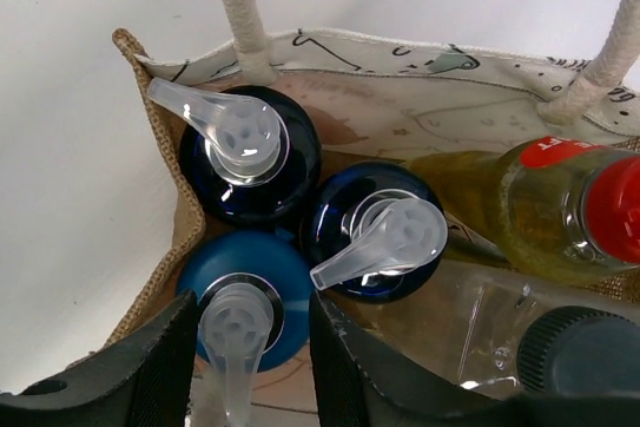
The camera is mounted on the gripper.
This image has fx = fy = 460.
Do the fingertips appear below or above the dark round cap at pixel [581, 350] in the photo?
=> above
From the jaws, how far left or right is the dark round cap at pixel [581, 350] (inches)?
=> right: 3.7 inches
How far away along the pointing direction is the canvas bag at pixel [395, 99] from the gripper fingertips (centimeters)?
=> 9.4 centimeters
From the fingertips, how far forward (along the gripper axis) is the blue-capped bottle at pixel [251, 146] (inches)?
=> 0.9 inches
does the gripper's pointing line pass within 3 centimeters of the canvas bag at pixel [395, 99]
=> no
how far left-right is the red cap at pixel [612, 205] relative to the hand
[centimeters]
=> right: 9.2 centimeters
